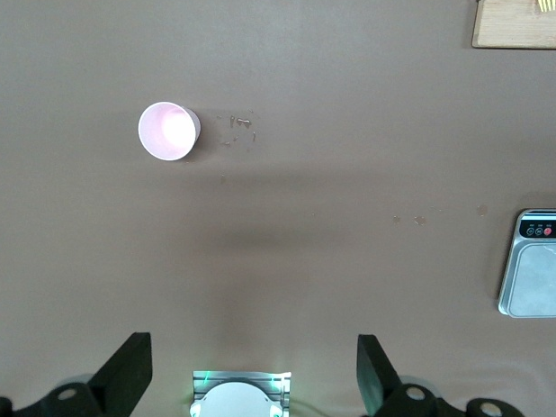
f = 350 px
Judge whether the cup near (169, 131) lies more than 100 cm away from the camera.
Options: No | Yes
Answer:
No
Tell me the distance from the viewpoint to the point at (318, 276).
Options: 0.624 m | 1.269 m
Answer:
0.624 m
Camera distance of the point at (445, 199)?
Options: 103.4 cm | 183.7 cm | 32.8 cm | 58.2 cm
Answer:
58.2 cm
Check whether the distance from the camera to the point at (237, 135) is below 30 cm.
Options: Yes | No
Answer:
No
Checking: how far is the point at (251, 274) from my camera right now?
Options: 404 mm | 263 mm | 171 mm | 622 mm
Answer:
622 mm
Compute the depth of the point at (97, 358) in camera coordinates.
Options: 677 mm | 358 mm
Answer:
677 mm
